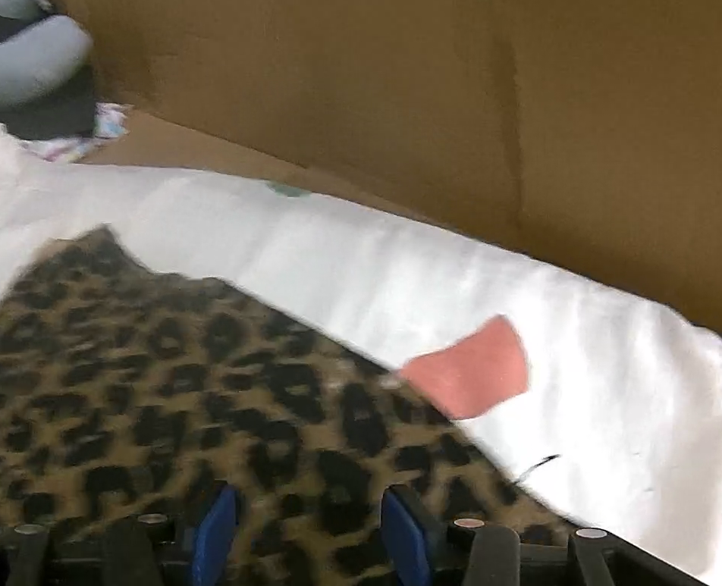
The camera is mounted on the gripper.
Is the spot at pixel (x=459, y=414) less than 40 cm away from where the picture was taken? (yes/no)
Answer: Yes.
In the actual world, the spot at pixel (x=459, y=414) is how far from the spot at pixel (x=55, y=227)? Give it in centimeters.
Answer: Roughly 32.8 cm.
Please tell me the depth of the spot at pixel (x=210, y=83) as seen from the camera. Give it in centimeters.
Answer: I'd estimate 50.1 cm.
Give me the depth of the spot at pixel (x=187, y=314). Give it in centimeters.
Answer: Approximately 24.7 cm.
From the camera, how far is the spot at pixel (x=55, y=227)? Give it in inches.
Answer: Roughly 15.1 in.
